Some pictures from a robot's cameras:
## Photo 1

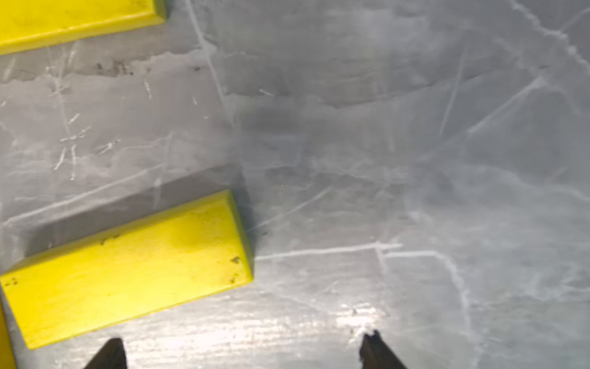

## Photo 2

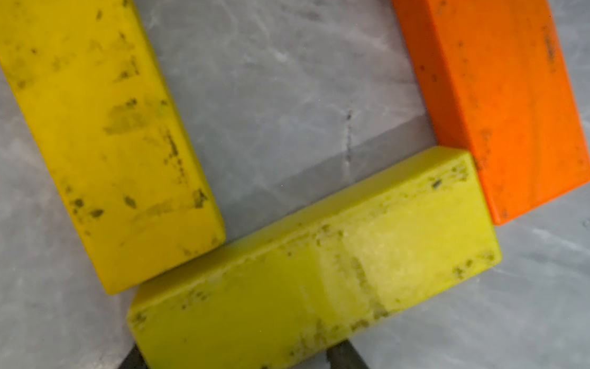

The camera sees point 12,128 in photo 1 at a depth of 12 cm.
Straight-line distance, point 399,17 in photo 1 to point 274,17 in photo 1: 4 cm.
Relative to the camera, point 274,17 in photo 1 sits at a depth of 12 cm.
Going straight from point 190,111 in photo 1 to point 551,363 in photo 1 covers 17 cm.
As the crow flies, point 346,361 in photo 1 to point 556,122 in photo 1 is 11 cm.
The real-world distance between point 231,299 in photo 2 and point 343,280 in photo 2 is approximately 3 cm.
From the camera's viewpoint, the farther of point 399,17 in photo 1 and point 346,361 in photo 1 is point 346,361 in photo 1.
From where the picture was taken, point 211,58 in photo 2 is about 9 cm away.
